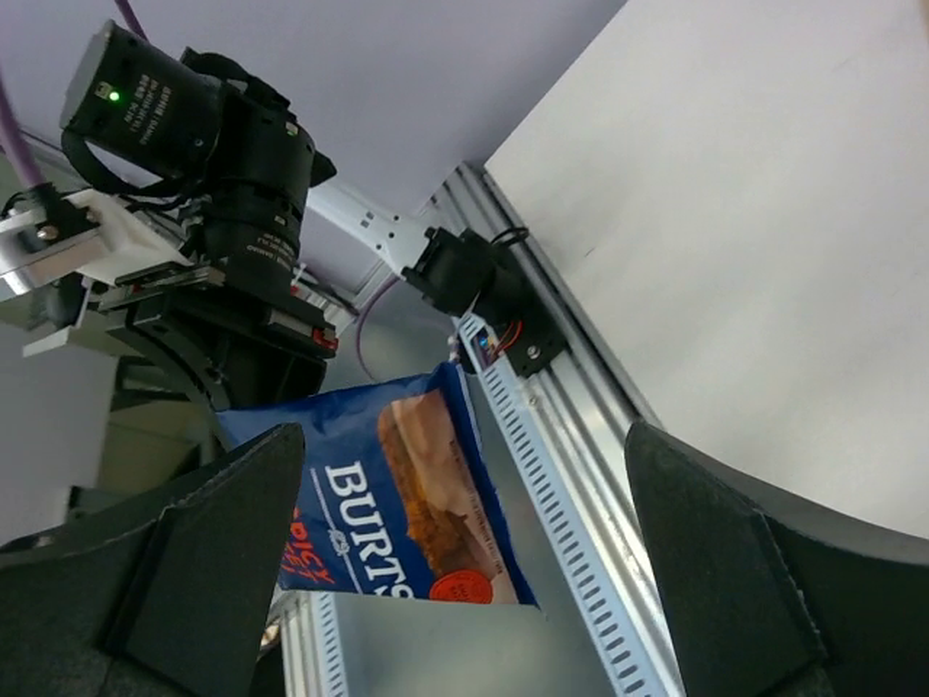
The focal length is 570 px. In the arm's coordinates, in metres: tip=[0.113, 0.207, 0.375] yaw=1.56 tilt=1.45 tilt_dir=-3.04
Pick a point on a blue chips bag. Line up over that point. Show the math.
Blue chips bag: at (398, 516)
Where the gripper would land: (821, 584)
Error right in the image ≈ -0.099 m
Error up in the image ≈ 0.008 m
Image right, in the arm's axes = (cos(yaw), sin(yaw)) = (cos(1.56), sin(1.56)) = (0.011, 1.000)
Image up, in the arm's axes = (-sin(yaw), cos(yaw)) = (-1.000, 0.011)
Move = error right × image right + error up × image up = -0.099 × (0.011, 1.000) + 0.008 × (-1.000, 0.011) = (-0.009, -0.099) m
Goal = tip + move = (0.113, 0.207) + (-0.009, -0.099) = (0.104, 0.108) m
Length of the move = √((-0.009)² + (-0.099)²) = 0.099 m
Lined up before moving (within 0.02 m)? 0.099 ≥ 0.02, so no
